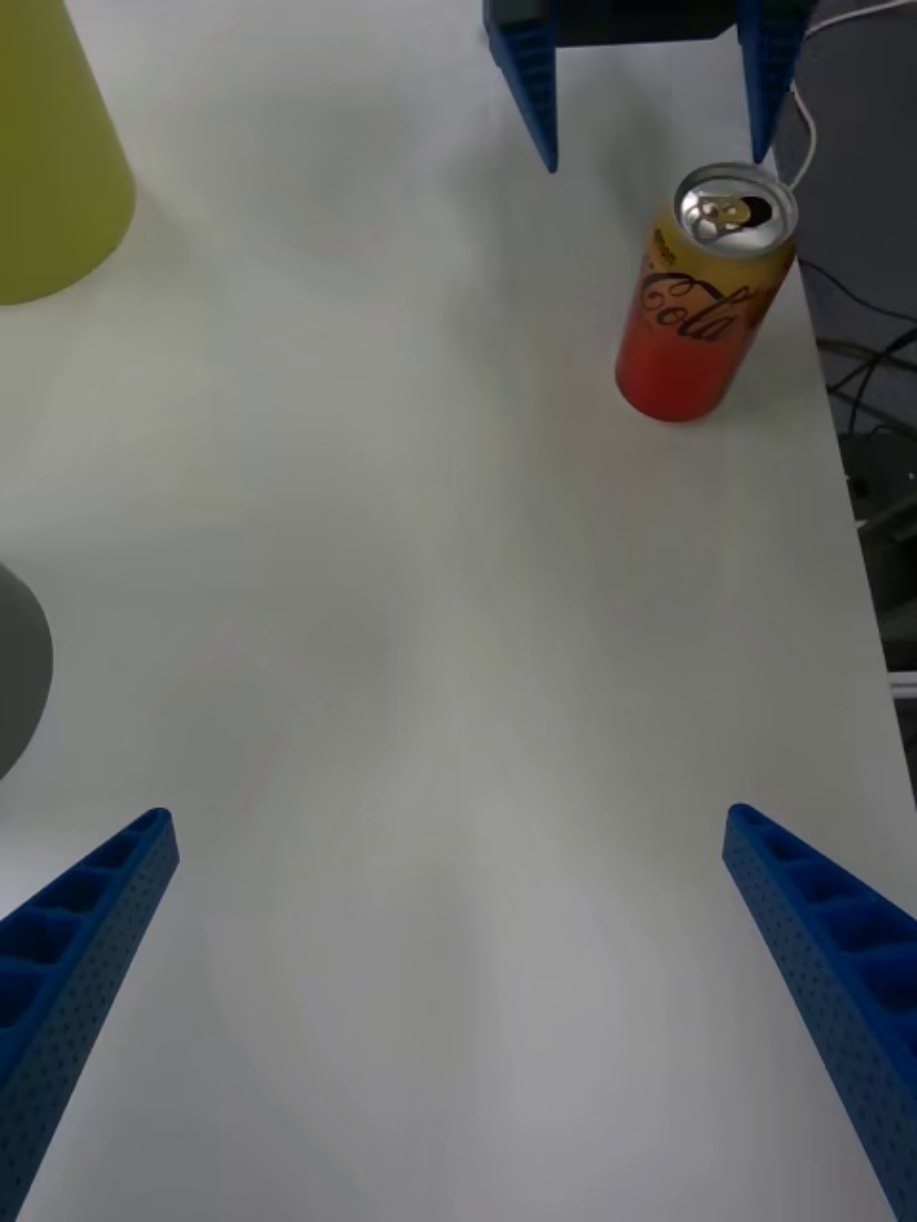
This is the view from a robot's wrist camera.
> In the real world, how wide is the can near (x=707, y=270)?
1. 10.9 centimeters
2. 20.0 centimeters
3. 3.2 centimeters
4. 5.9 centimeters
4
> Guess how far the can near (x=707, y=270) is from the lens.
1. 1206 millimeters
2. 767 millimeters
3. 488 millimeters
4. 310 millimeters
4
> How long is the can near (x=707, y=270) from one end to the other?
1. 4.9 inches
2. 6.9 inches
1
